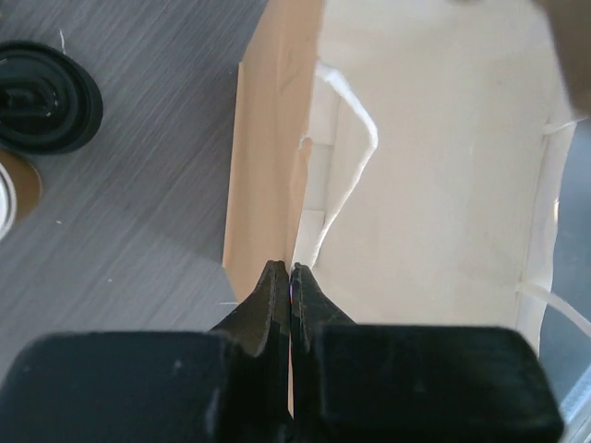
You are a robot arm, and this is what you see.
The spot at pixel (x=573, y=191) is how far from the camera, in cm? Number only.
Answer:
51.6
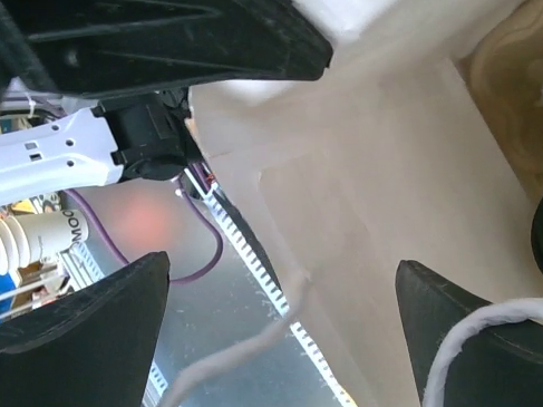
The spot at pixel (x=20, y=241) is how far from the camera, in cm? Number only.
Answer:
71.3
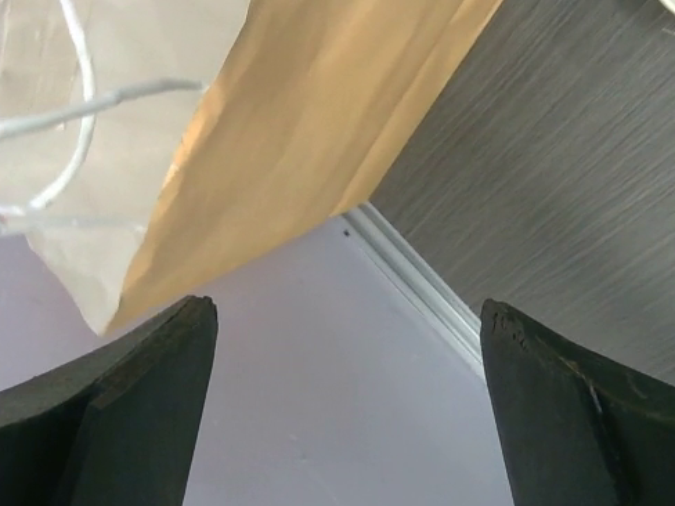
The spot at pixel (x=245, y=409) is how far from the camera, in cm? Number only.
Answer:
37.0
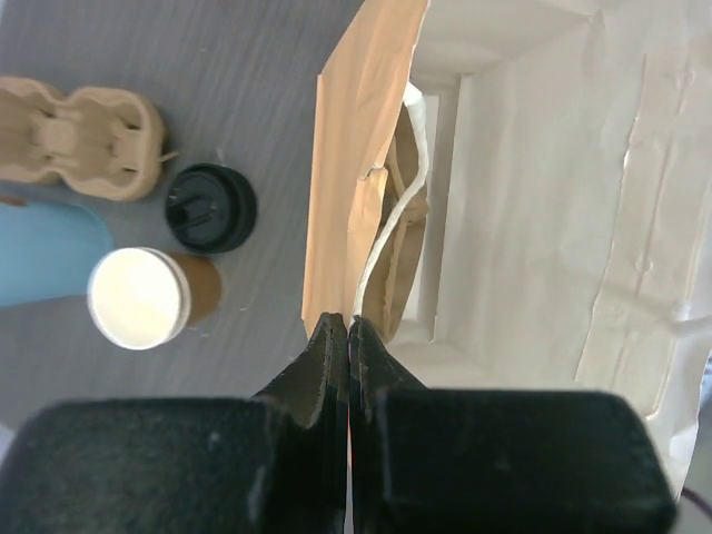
The spot at pixel (x=220, y=53) is how far from the camera, in cm? Number only.
Answer:
44.4
